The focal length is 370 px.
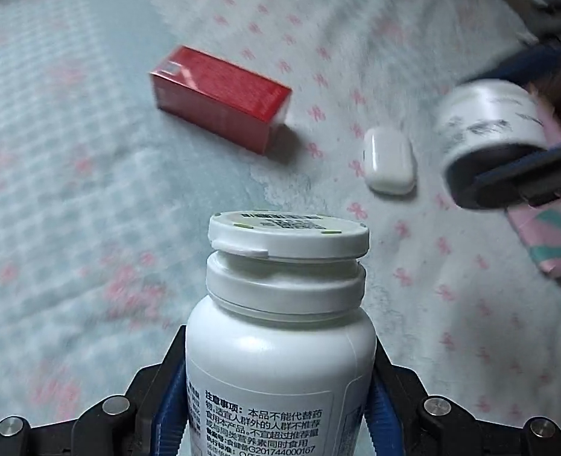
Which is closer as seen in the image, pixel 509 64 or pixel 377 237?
pixel 509 64

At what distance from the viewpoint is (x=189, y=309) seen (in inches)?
9.78

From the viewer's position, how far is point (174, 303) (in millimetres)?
248

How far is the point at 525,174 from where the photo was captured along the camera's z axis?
0.436ft

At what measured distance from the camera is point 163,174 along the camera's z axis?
283 millimetres

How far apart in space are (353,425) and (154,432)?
54mm

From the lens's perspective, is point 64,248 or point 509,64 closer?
point 509,64

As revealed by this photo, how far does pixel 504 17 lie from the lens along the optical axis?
0.480 meters

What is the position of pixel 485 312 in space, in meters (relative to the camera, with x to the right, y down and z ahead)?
(0.179, 0.071, 0.281)

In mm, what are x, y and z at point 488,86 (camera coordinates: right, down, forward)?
(102, -71, 151)

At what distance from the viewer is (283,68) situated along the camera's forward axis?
1.161 ft

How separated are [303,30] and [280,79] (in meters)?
0.096

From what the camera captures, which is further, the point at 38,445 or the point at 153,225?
the point at 153,225

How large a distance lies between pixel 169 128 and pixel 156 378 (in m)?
0.249

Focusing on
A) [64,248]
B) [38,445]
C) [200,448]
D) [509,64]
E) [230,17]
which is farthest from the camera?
[230,17]

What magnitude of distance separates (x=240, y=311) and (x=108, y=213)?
214mm

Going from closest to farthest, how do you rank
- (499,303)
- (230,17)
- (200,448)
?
(200,448)
(499,303)
(230,17)

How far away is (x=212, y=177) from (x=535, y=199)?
0.755 feet

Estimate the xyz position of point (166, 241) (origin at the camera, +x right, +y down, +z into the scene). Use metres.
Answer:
(-0.084, 0.009, 0.264)

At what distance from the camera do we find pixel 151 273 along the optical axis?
0.829 ft

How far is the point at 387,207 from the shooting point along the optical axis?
0.308 meters

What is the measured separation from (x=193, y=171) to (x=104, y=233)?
86 millimetres

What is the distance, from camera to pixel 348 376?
0.085 metres
